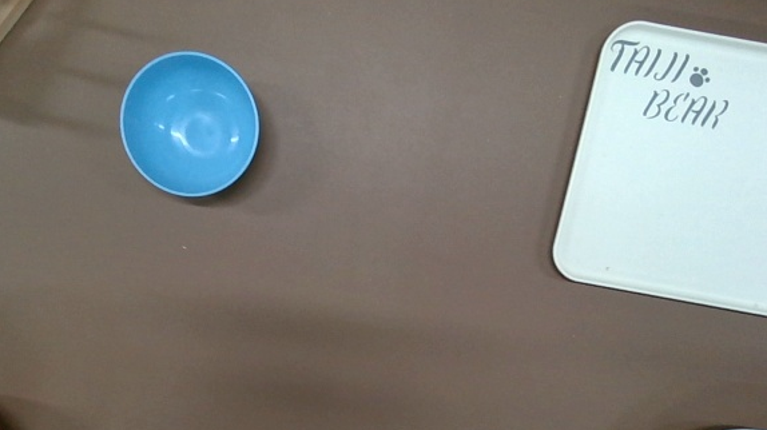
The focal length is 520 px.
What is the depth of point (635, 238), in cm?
55.1
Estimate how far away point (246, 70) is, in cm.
53.5
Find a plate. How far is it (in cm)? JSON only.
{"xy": [664, 207], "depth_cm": 54.5}
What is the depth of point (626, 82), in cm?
52.4
